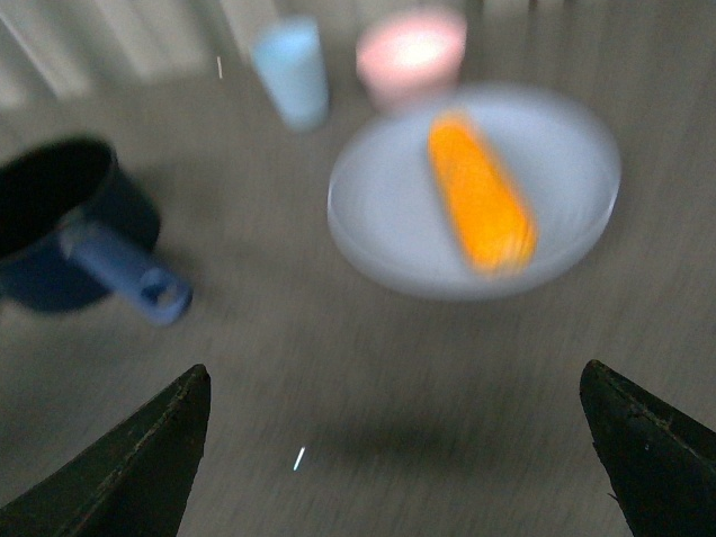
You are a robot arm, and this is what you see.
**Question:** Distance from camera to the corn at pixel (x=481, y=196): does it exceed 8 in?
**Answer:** Yes.

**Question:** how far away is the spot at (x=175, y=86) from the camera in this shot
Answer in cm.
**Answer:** 64.8 cm.

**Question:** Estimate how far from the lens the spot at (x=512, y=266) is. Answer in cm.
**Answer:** 30.5 cm.

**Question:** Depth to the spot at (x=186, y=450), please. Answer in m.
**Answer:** 0.086 m.

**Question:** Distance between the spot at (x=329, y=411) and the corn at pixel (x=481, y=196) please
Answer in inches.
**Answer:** 7.0 in.

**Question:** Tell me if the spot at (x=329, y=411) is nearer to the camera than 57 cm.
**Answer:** Yes.

